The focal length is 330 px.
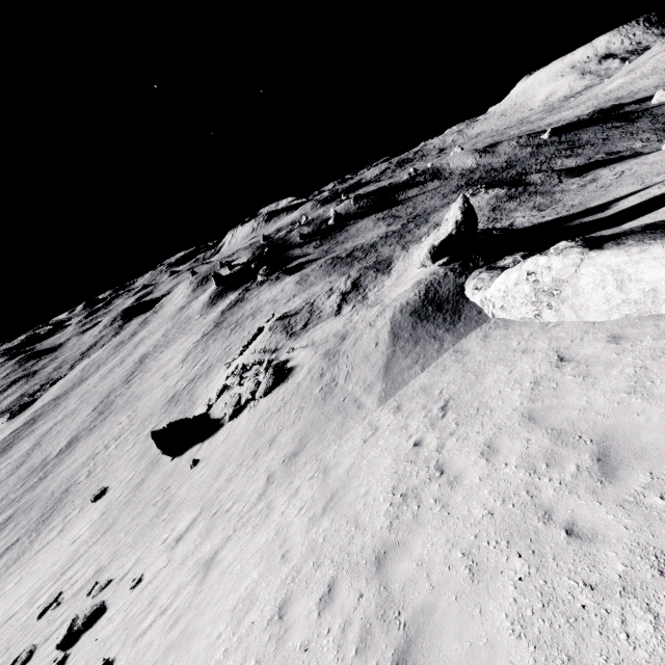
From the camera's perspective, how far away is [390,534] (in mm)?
6398

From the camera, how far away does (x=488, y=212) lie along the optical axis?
4203 centimetres

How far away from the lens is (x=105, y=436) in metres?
40.5

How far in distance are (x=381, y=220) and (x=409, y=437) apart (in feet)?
250

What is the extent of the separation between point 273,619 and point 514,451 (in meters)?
5.55

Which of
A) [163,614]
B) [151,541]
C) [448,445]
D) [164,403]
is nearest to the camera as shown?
[448,445]

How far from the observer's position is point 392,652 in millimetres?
4496

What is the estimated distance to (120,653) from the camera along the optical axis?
27.8 feet

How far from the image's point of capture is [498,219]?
3697cm

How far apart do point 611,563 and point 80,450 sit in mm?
52373

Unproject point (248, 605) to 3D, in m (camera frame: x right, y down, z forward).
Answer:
(-1.76, 5.74, 7.00)

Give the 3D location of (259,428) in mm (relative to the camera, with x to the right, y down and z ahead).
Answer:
(-3523, 4623, 15992)

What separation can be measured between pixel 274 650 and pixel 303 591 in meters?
0.98

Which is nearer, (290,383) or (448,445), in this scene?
(448,445)

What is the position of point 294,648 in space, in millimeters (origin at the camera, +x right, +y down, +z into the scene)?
(-617, 5144, 5406)

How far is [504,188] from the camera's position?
4762cm

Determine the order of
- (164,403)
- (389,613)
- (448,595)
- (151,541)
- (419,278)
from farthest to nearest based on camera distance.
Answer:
(164,403) → (419,278) → (151,541) → (389,613) → (448,595)

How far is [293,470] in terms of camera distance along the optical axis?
37.8 ft

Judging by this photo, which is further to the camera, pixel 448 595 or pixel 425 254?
pixel 425 254

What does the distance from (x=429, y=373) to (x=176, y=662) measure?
9.94 meters

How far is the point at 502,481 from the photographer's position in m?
5.90

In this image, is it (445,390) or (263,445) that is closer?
(445,390)

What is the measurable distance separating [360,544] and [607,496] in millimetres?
4315
